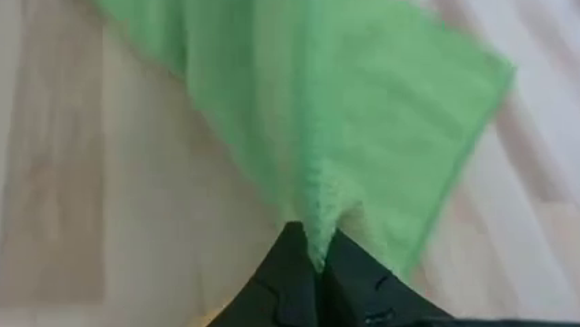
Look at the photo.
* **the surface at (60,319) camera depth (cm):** 18.2
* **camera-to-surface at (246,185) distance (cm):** 24.3
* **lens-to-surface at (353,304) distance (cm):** 6.8
